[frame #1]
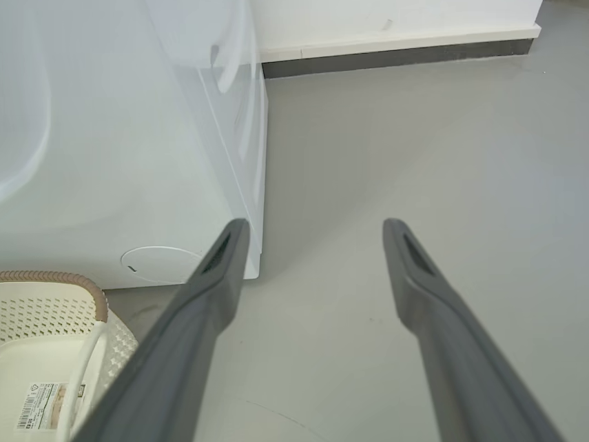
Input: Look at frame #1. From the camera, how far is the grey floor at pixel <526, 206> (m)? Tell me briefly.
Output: It's about 0.567 metres away.
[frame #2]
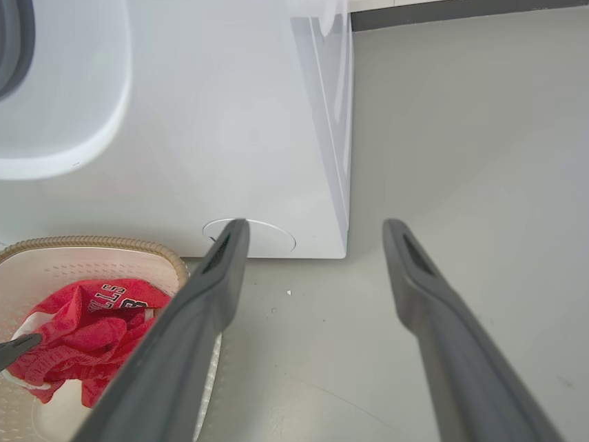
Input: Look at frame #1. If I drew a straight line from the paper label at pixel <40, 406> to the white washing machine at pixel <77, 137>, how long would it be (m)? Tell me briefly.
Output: Around 0.395 metres, point to point.
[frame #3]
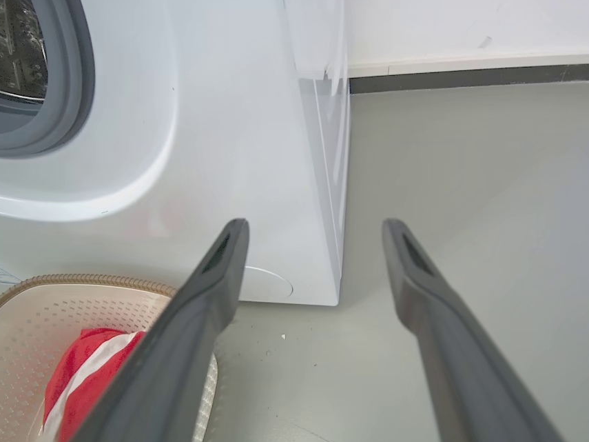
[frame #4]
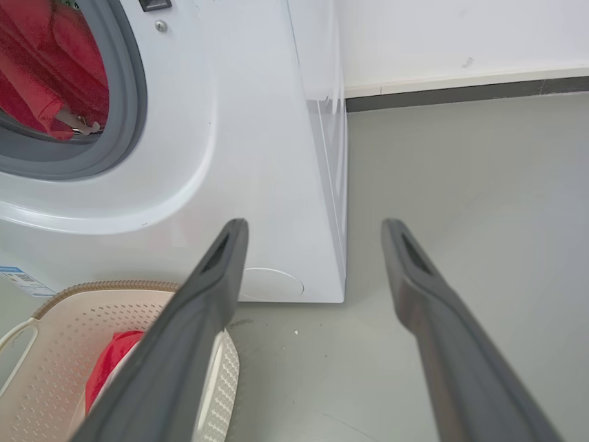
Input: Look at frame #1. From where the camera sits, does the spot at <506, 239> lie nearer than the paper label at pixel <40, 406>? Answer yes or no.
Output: no
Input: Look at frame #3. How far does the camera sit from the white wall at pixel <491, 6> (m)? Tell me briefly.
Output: 0.652 metres, roughly.
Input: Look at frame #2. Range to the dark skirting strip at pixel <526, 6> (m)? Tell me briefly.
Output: Around 0.662 metres.
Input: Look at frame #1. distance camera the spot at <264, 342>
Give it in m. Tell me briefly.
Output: 0.486 metres from the camera.
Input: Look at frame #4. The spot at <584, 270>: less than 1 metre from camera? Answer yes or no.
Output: yes
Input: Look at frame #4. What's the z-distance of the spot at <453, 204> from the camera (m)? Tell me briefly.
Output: The spot at <453, 204> sits about 0.662 metres away.
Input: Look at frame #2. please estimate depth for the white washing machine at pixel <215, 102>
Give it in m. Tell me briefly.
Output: 0.234 metres or so.
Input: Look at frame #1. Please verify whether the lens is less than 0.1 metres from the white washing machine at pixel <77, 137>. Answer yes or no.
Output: no
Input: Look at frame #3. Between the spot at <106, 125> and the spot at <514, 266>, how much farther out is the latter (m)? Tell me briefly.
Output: Roughly 0.212 metres farther from the camera.
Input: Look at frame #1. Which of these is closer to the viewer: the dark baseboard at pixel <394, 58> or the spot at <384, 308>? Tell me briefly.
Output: The closer one is the spot at <384, 308>.
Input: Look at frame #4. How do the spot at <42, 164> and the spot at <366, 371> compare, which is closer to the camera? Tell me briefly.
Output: The spot at <42, 164> is closer.
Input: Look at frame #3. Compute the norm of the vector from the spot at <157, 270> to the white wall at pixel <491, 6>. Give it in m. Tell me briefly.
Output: It comes to 0.800 metres.
